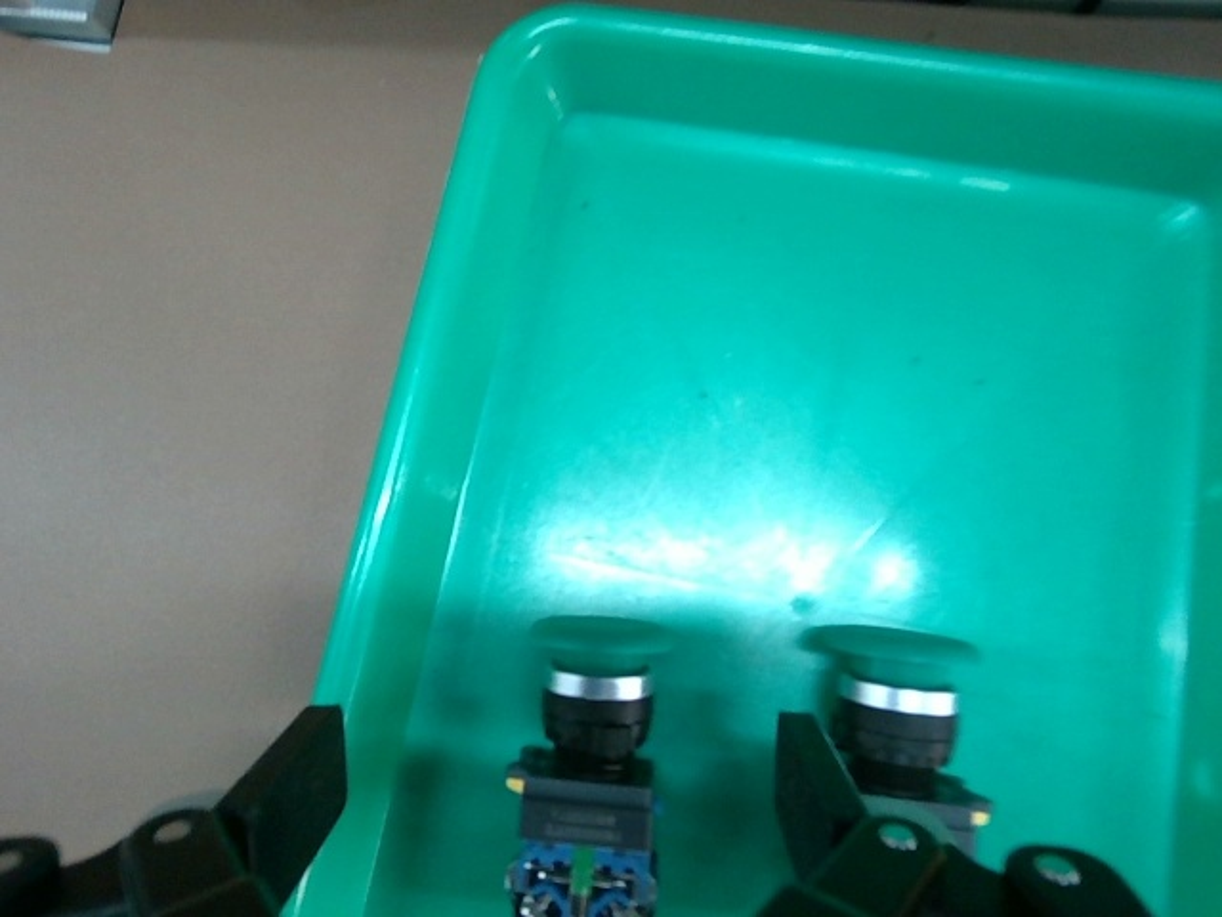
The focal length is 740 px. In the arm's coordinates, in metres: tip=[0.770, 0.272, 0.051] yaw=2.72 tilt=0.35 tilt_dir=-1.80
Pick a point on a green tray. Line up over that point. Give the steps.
Green tray: at (808, 333)
Spot straight below the gripper: (578, 718)
Offset right in the image ≈ 0.070 m
Offset up in the image ≈ 0.111 m
Image right, in the arm's axes = (cos(yaw), sin(yaw)) = (cos(2.72), sin(2.72)) = (-0.912, 0.409)
Image up, in the arm's axes = (-sin(yaw), cos(yaw)) = (-0.409, -0.912)
Move = offset right × image right + offset up × image up = 0.070 × (-0.912, 0.409) + 0.111 × (-0.409, -0.912) = (-0.109, -0.073) m
Goal = tip + move = (0.770, 0.272) + (-0.109, -0.073) = (0.661, 0.199) m
Distance to move = √((-0.109)² + (-0.073)²) = 0.131 m
Lined up before moving (within 0.02 m)? 0.131 ≥ 0.02, so no
